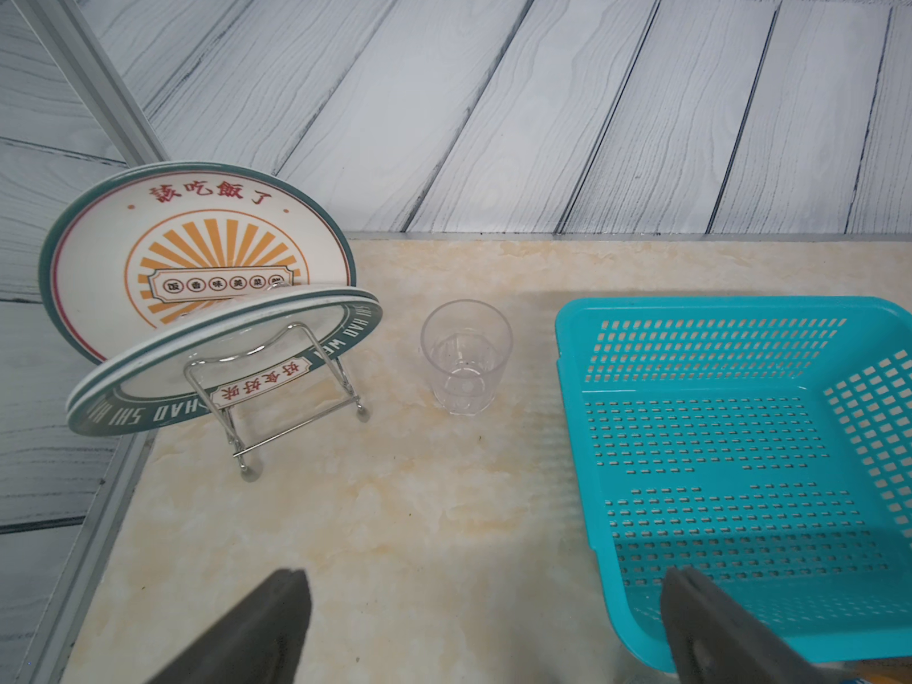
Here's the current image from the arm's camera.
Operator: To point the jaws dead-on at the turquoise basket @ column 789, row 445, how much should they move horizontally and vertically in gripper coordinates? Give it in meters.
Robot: right by 0.33 m, down by 0.16 m
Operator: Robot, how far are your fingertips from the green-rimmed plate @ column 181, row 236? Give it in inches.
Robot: 12 in
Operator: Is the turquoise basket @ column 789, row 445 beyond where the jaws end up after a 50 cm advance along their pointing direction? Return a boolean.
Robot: false
